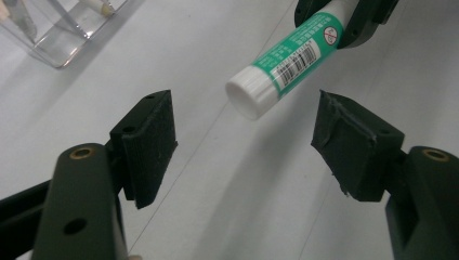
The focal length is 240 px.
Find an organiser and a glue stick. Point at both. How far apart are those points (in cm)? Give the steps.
Organiser: pixel (53, 25), depth ~ 20.6 cm
Glue stick: pixel (260, 85), depth ~ 11.2 cm
Gap in the image plane ~ 18.4 cm
Depth gap = 20.6 - 11.2 = 9.4 cm
Distance = sqrt(gap in the image plane**2 + depth gap**2) = sqrt(18.4**2 + 9.4**2) = 20.7 cm
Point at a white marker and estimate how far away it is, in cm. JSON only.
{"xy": [108, 11], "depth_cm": 24.4}
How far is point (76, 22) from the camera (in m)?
0.228
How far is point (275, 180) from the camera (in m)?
0.157
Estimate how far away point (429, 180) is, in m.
0.062
